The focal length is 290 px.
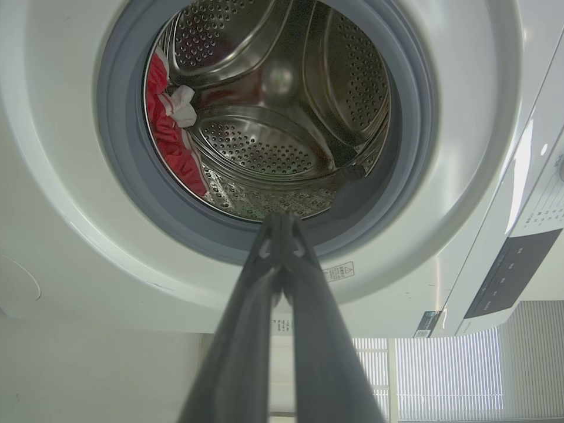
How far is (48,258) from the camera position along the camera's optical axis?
0.392 meters

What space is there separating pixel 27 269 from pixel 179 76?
1.524ft

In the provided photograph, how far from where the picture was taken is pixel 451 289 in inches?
15.18

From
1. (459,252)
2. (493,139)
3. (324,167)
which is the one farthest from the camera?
(324,167)

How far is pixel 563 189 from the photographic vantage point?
12.03 inches

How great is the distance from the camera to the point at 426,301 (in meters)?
0.399

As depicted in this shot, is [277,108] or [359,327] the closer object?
[359,327]

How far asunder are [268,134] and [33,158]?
1.591 feet

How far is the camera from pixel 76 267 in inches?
15.62

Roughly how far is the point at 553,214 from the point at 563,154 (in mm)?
85

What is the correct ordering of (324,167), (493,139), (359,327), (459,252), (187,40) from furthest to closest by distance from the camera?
(324,167), (187,40), (359,327), (459,252), (493,139)

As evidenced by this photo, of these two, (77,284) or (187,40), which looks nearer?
(77,284)

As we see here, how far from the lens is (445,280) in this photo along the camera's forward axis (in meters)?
0.376

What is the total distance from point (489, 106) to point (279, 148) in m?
0.517

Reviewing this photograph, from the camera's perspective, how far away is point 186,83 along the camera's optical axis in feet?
2.082

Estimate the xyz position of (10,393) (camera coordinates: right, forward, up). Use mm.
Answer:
(-494, 511, -332)

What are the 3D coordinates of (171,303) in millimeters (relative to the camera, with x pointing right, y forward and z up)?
(-160, 425, -134)

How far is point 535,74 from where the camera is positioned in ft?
0.775

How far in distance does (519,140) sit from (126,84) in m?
0.388

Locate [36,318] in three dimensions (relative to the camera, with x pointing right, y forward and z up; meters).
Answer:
(-0.409, 0.478, -0.178)

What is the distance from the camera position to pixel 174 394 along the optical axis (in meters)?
1.187

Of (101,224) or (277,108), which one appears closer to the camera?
(101,224)

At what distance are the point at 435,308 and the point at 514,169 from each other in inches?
8.63
